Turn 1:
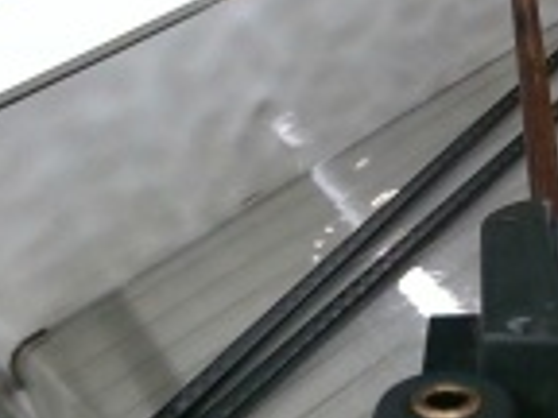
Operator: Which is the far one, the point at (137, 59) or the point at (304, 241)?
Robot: the point at (304, 241)
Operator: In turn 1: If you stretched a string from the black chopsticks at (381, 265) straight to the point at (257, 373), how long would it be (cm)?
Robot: 4.5cm
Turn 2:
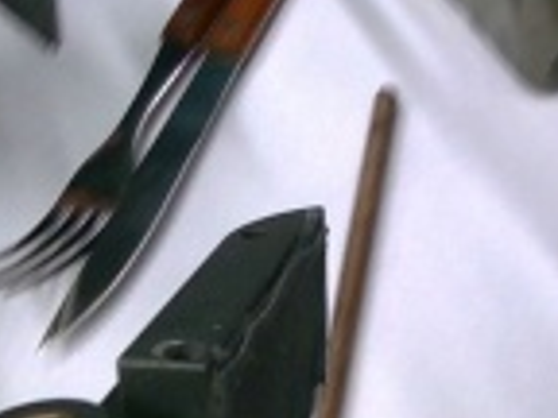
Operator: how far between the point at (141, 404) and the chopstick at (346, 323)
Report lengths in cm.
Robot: 14.9cm
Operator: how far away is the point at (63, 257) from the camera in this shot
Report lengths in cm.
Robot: 26.0cm
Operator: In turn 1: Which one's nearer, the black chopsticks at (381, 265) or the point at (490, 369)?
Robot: the point at (490, 369)
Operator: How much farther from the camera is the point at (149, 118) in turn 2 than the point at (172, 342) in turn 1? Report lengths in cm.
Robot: 3.7cm
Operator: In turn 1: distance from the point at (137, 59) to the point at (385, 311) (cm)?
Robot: 9.1cm
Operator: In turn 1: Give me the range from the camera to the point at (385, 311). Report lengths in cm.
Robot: 23.4cm
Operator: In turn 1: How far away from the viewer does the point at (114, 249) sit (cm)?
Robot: 25.1cm
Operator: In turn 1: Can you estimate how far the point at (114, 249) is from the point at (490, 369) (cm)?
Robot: 18.9cm
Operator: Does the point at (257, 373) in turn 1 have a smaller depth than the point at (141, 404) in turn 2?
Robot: nope
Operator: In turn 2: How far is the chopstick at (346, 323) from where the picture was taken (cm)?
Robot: 21.8cm
